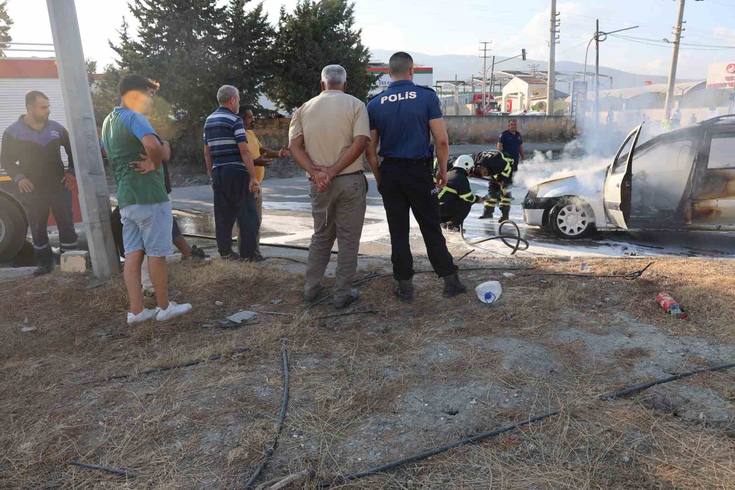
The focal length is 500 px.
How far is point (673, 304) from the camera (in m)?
3.795
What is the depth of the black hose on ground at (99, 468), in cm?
219.3
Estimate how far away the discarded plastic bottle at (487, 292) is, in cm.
408.6
